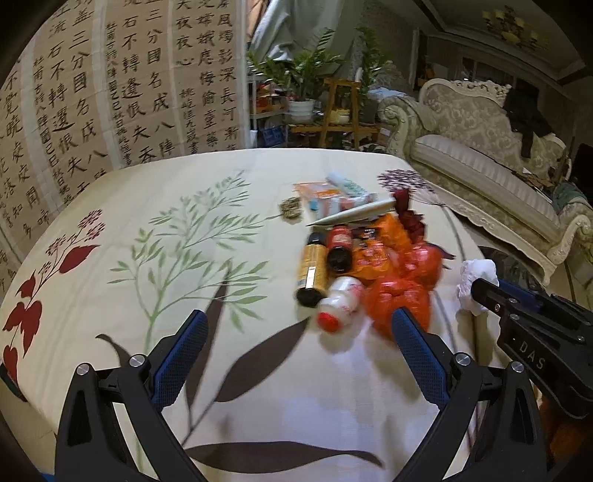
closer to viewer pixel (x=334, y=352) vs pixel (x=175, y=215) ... Pixel (x=334, y=352).
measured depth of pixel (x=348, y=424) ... 4in.
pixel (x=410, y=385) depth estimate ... 5in.
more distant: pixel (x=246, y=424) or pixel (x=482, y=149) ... Pixel (x=482, y=149).
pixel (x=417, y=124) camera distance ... 50in.
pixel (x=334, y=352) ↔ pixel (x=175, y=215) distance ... 10in.
